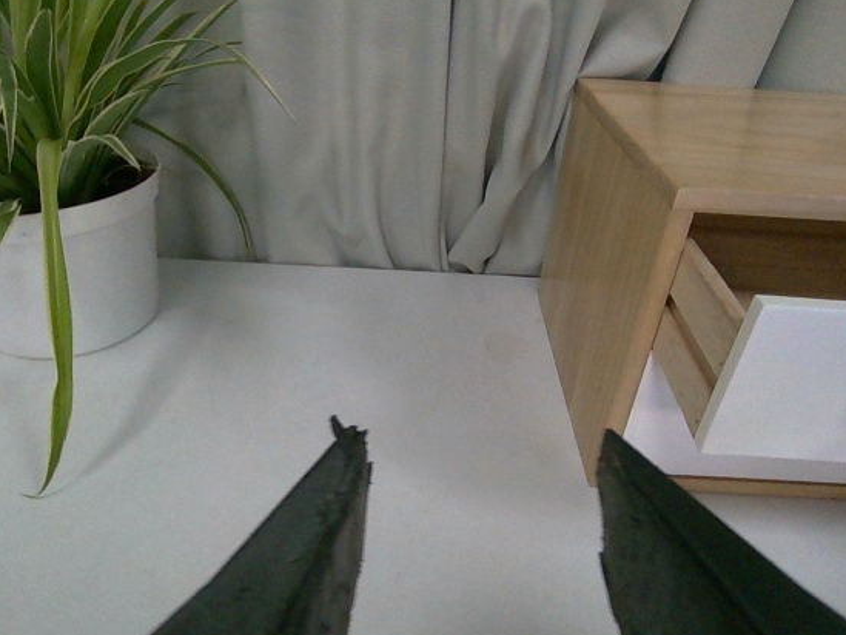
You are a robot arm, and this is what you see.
How far ahead of your fingertips is the drawer located at (819, 379), counting only the way the gripper faces? Give it in cm.

12.4cm

By how much, and which way, is the drawer located at (819, 379) off to the side of the gripper? Give it in cm.

right: 15.2cm

